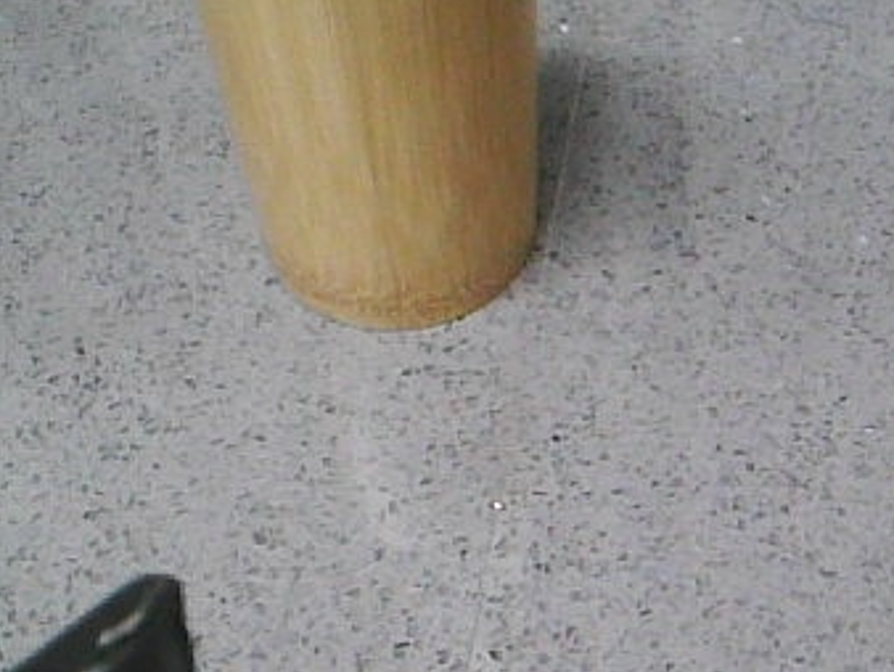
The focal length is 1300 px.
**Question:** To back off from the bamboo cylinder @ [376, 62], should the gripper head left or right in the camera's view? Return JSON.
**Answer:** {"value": "right"}

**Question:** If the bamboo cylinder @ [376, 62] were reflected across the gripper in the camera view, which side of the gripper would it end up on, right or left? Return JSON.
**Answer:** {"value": "right"}

